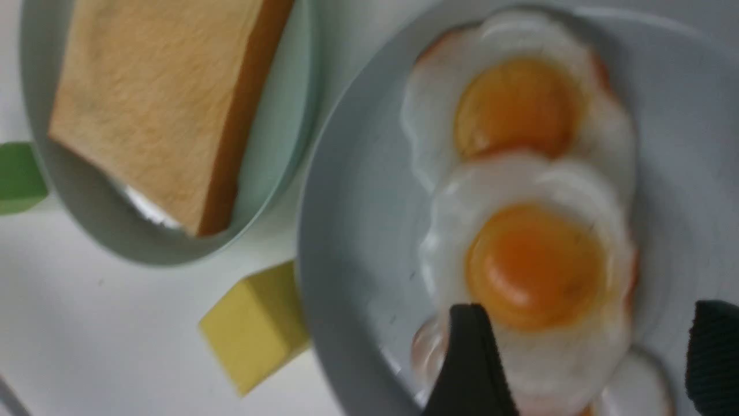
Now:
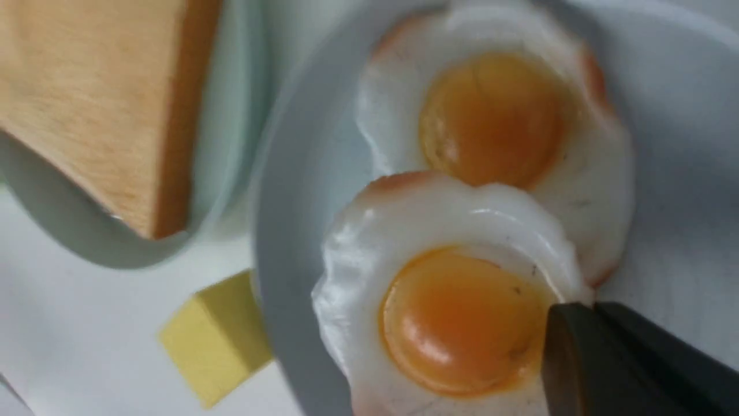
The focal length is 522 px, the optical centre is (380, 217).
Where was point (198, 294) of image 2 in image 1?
[245, 278]
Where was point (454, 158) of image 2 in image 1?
[483, 146]
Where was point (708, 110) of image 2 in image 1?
[694, 98]
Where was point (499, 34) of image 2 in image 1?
[522, 42]
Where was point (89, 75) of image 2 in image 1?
[154, 90]
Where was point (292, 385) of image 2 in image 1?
[326, 367]
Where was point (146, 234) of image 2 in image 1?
[194, 231]
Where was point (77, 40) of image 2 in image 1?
[147, 60]
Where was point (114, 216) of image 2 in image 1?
[157, 221]
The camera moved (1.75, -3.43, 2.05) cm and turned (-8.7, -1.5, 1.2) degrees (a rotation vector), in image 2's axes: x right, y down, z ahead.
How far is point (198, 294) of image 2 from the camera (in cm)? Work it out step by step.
Same point in image 1: (245, 278)
Lens distortion: small
Corrected for the turn = (245, 278) rotated by (8.7, 1.5, -1.2) degrees = (261, 201)
Shift in y = 201 − 294 = -93 px
Pixels from centre = 201 − 217 = -16 px
Depth = (focal length × move down − pixels from centre × move ahead) ÷ shift = (522 × (-3.43) − (-16) × 2.05) ÷ (-93) = (-1790.46 − (-32.8)) ÷ (-93) = -1757.66 ÷ (-93) = 18.9 cm
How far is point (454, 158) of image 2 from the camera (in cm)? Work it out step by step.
Same point in image 1: (483, 146)
Lens distortion: small
Corrected for the turn = (483, 146) rotated by (8.7, 1.5, -1.2) degrees = (499, 60)
Shift in y = 60 − 158 = -98 px
Pixels from centre = 60 − 217 = -157 px
Depth = (focal length × move down − pixels from centre × move ahead) ÷ shift = (522 × (-3.43) − (-157) × 2.05) ÷ (-98) = (-1790.46 − (-321.85)) ÷ (-98) = -1468.61 ÷ (-98) = 15.0 cm
